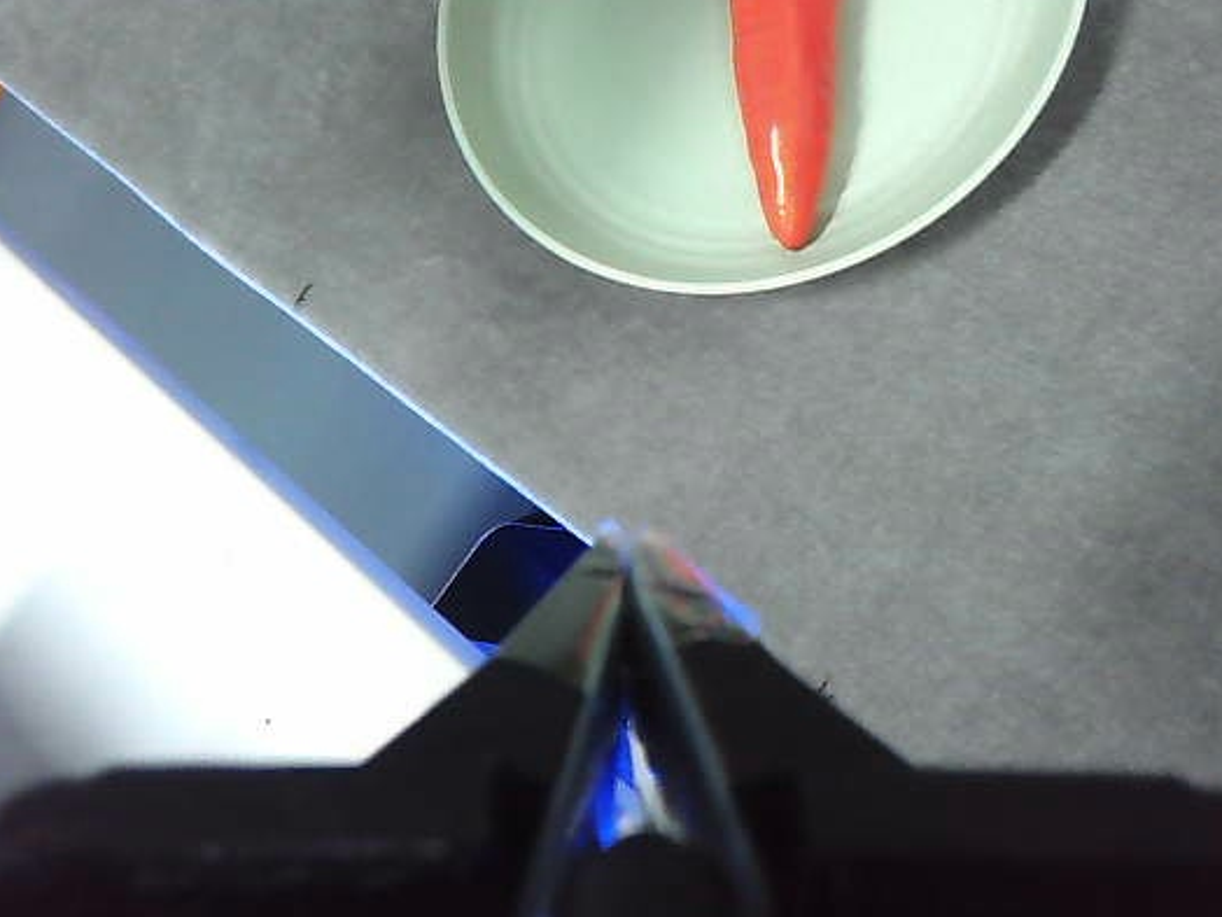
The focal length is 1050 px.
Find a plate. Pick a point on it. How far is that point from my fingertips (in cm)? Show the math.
Where the fingertips would meet: pixel (628, 561), depth ≈ 13.4 cm
Plate: pixel (588, 82), depth ≈ 35.6 cm
Ahead = object depth - fingertip depth = 35.6 - 13.4 = 22.2 cm
Right of the fingertips ≈ -1.4 cm
Down from the fingertips ≈ -11.9 cm
Distance = sqrt(ahead^2 + right^2 + down^2) = sqrt(22.2^2 + (-1.4)^2 + (-11.9)^2) = 25.2 cm
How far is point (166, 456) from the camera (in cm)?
37.8
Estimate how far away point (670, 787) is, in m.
0.098
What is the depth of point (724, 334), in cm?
32.3
